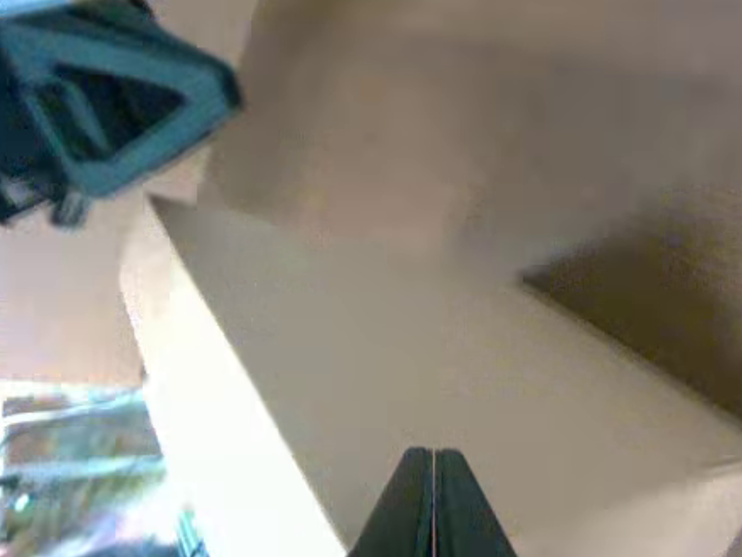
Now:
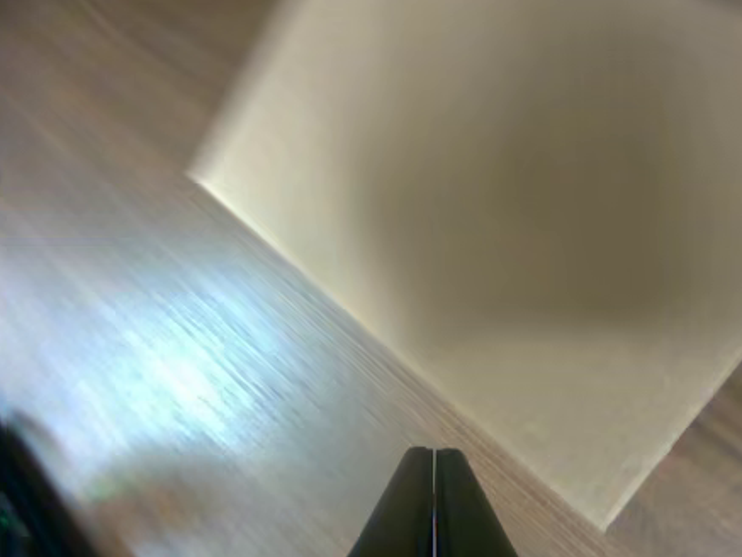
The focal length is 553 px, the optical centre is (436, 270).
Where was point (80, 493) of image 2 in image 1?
out of view
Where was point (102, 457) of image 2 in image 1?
out of view
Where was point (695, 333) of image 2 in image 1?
out of view
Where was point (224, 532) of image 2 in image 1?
out of view
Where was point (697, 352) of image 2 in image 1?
out of view
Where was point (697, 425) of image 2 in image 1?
out of view
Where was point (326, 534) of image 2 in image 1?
out of view
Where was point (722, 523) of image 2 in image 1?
out of view
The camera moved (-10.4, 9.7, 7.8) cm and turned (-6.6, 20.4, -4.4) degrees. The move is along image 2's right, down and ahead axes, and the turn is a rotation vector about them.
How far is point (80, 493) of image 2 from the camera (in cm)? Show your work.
Same point in image 1: out of view, so can't triangulate
Depth ≈ 38.9 cm
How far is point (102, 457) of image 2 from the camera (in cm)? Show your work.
Same point in image 1: out of view, so can't triangulate
Depth ≈ 38.2 cm
